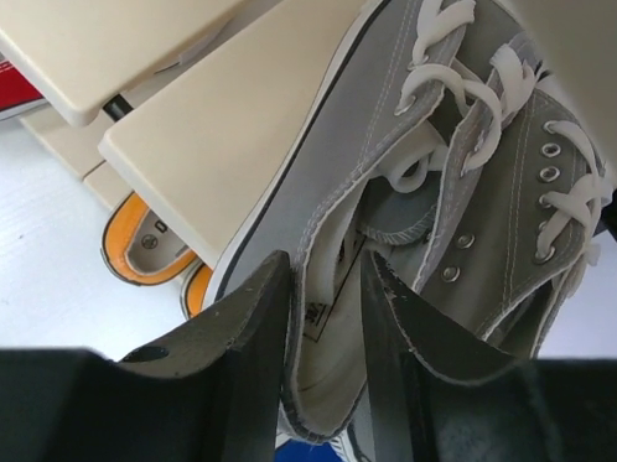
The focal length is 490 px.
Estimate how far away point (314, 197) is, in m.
0.161
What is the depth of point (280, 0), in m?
0.228
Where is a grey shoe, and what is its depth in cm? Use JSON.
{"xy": [402, 169], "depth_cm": 17.2}
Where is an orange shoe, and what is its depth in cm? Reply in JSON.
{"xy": [145, 253], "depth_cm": 31.7}
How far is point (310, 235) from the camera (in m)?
0.150
